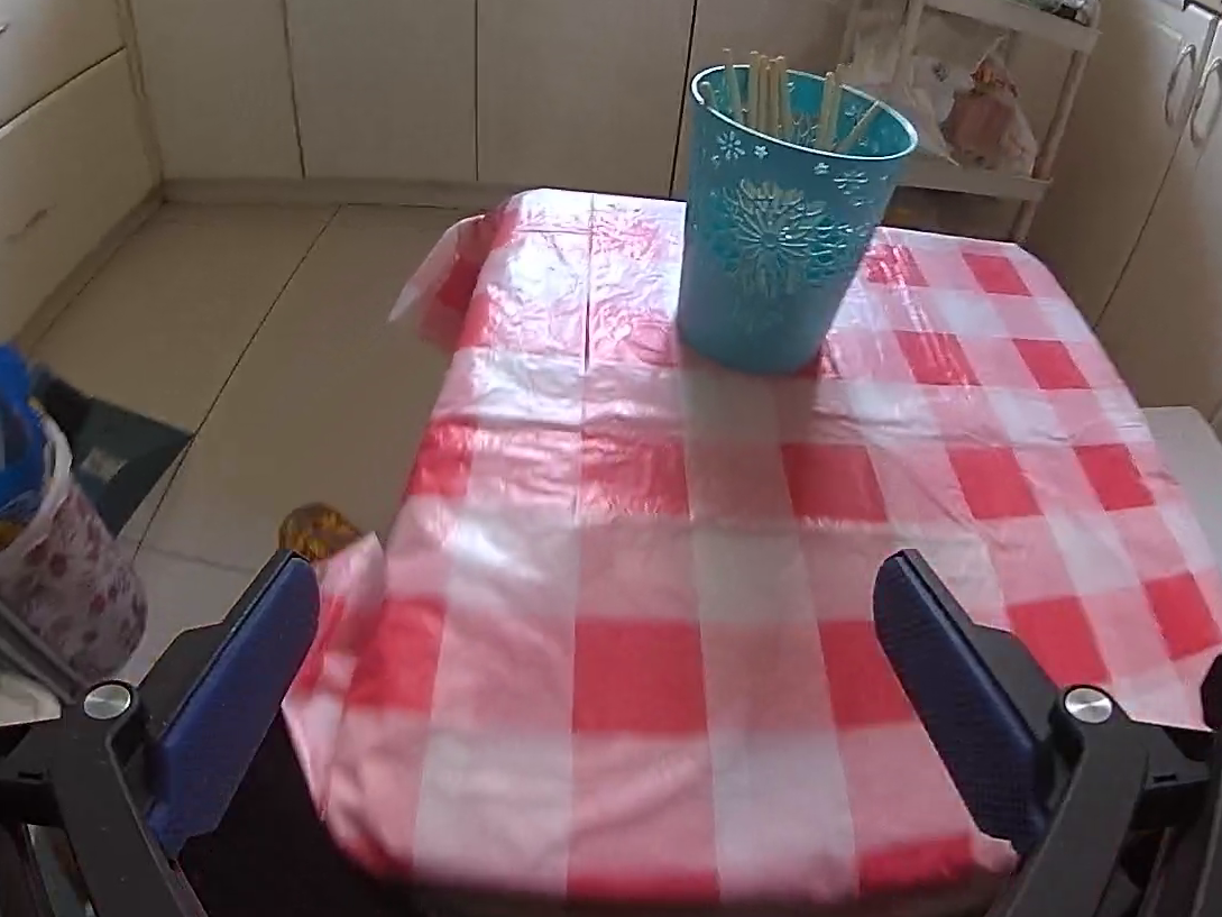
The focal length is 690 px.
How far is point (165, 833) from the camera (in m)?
0.054
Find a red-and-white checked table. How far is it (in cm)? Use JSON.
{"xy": [654, 644], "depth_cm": 28.2}
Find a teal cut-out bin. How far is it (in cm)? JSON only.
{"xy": [778, 240], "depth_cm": 35.0}
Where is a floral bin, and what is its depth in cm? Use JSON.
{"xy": [37, 566], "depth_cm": 47.4}
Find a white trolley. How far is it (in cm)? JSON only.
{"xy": [968, 5], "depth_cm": 74.6}
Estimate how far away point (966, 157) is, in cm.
99.2
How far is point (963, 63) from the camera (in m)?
0.828
